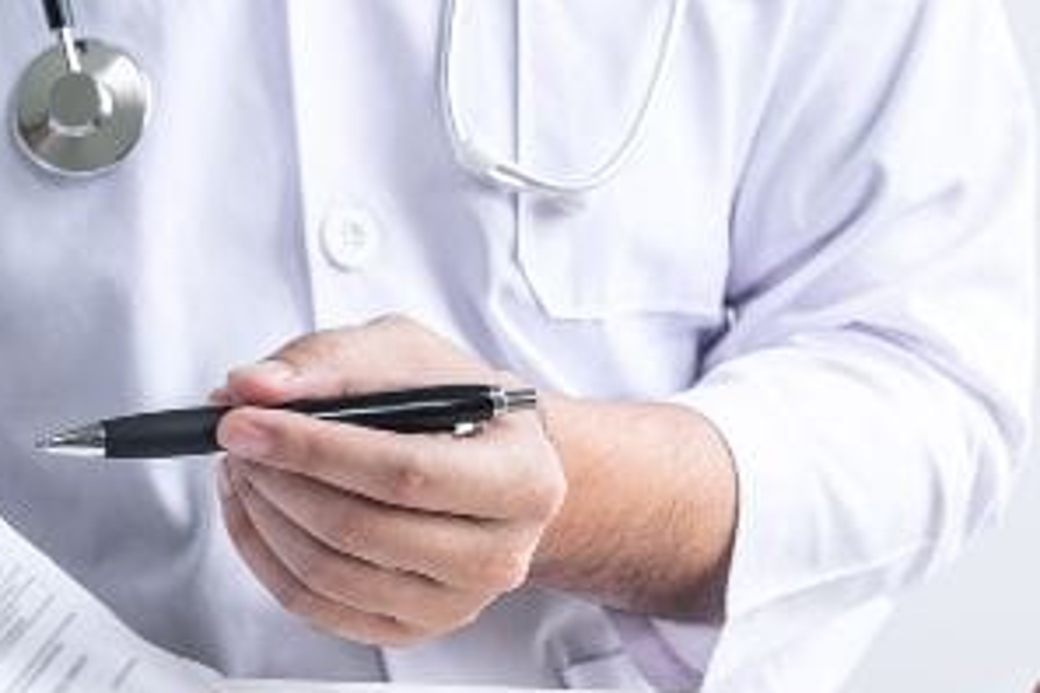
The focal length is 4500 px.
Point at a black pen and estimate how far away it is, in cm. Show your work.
Position in the image: (344, 411)
Opposite edges: (36, 442), (534, 397)
Apparent span = sqrt((534 - 36)^2 + (442 - 397)^2) = 500 px
Real span: about 13.6 cm
Depth = focal length * real span / apparent span = 4500 * 13.6 / 500 = 122.4 cm
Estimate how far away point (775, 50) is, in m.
1.48
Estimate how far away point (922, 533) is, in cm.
145.8
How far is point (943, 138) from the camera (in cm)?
149.9
